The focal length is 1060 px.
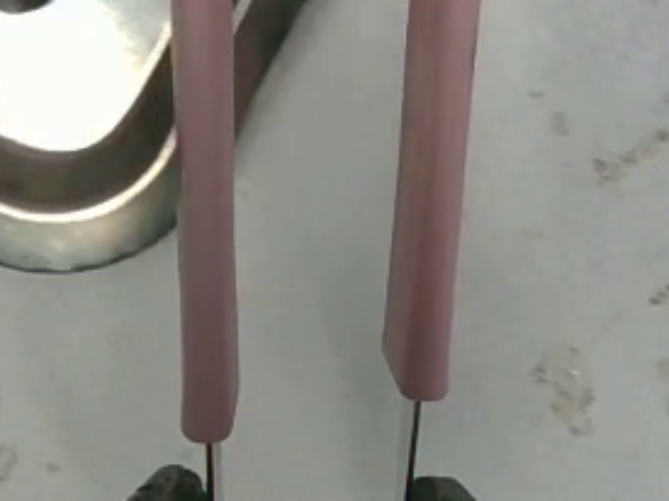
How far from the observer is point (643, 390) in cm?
22.1

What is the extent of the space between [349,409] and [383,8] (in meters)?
0.08

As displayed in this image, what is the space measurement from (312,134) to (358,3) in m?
0.03

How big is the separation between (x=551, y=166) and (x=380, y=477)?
75 millimetres

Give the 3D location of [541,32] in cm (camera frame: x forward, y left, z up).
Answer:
(20.0, -3.8, 4.0)

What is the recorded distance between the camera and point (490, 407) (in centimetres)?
22.2

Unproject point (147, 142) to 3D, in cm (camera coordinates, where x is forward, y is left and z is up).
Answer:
(20.0, 3.5, 2.0)

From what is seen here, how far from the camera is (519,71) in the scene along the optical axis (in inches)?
7.97

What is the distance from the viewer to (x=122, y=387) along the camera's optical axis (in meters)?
0.22

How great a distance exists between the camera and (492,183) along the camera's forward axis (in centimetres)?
20.8

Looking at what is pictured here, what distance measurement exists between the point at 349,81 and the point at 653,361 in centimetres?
8.5

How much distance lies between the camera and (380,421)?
0.22 metres

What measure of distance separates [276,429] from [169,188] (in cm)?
5.8

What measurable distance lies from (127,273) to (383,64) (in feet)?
0.21

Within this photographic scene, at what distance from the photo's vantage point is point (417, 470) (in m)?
0.23

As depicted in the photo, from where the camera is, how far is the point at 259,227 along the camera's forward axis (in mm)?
210

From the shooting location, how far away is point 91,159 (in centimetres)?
20.3

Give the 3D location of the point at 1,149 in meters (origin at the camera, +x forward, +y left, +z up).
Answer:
(0.203, 0.063, 0.019)
